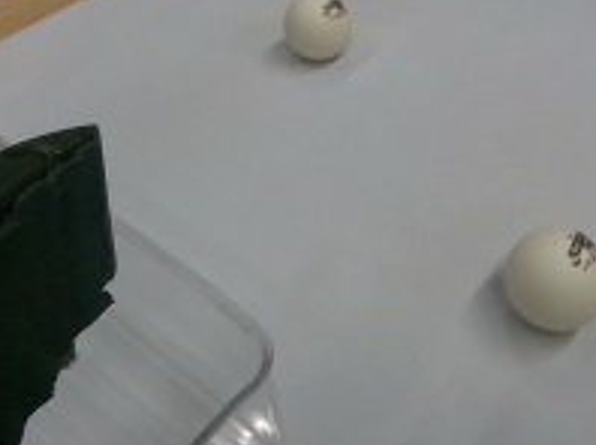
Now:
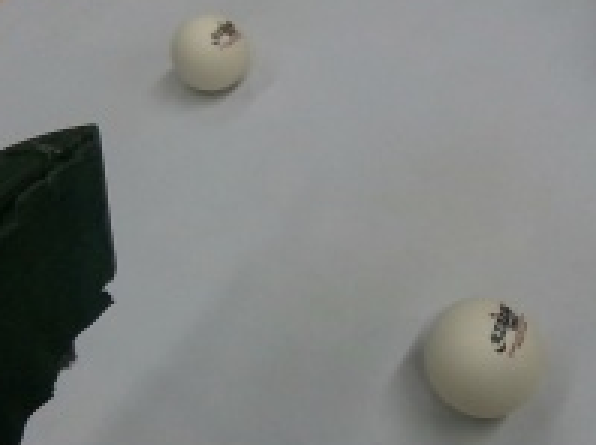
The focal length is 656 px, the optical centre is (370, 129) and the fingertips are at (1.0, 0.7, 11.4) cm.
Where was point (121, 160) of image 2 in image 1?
[234, 110]
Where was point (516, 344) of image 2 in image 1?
[590, 260]
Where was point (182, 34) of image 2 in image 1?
[296, 6]
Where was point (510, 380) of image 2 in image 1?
[583, 291]
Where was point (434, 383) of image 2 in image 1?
[512, 300]
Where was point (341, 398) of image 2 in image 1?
[426, 309]
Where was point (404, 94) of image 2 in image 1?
[490, 75]
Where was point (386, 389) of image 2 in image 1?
[467, 305]
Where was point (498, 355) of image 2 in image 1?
[574, 268]
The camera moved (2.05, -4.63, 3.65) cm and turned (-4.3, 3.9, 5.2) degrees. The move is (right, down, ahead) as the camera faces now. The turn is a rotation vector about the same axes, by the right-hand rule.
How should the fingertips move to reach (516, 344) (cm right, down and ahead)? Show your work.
Same point in image 1: (590, 260)
Lens distortion: small
With the camera's turn undone = (590, 260) rotated by (4.3, -3.9, -5.2) degrees = (548, 190)
Parallax in y = 190 - 344 = -154 px
Pixels from centre = 190 - 129 = 61 px
Depth = (focal length * move down - pixels from centre * move ahead) / parallax = (656 * (-4.63) - 61 * 3.65) / (-154) = (-3037.28 - 222.65) / (-154) = -3259.93 / (-154) = 21.2 cm
Right of the camera = (x - centre x) * depth / focal length = (516 - 370) * 21.2 / 656 = 4.7 cm
Down from the camera = (y - centre y) * depth / focal length = (344 - 129) * 21.2 / 656 = 6.9 cm
Offset = (right, down, depth) - fingertips = (4.7, 6.9, 21.2) - (1.0, 0.7, 11.4) = (3.7, 6.2, 9.8) cm
Would the fingertips close on that exact spot? no
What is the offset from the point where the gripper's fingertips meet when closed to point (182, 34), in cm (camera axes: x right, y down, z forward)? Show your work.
Same point in image 1: (296, 6)
Lens distortion: small
With the camera's turn undone = (296, 6) rotated by (4.3, -3.9, -5.2) degrees = (235, -38)
Parallax in y = -38 - 34 = -72 px
Pixels from centre = -38 - 129 = -167 px
Depth = (focal length * move down - pixels from centre * move ahead) / parallax = (656 * (-4.63) - (-167) * 3.65) / (-72) = (-3037.28 - (-609.55)) / (-72) = -2427.73 / (-72) = 33.7 cm
Right of the camera = (x - centre x) * depth / focal length = (182 - 370) * 33.7 / 656 = -9.7 cm
Down from the camera = (y - centre y) * depth / focal length = (34 - 129) * 33.7 / 656 = -4.9 cm
Offset = (right, down, depth) - fingertips = (-9.7, -4.9, 33.7) - (1.0, 0.7, 11.4) = (-10.7, -5.6, 22.3) cm
Would the fingertips close on that exact spot? no
